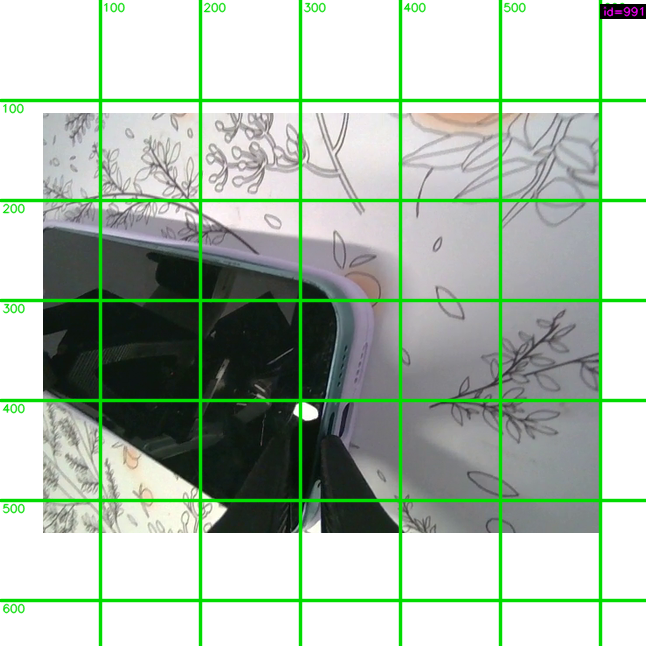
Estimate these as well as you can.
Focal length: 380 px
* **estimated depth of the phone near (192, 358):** 119 millimetres
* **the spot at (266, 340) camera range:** 105 millimetres
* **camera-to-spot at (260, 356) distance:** 107 millimetres
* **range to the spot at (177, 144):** 130 millimetres
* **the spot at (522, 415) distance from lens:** 89 millimetres
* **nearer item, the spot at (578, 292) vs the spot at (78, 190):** The spot at (578, 292)
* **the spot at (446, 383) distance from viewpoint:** 96 millimetres
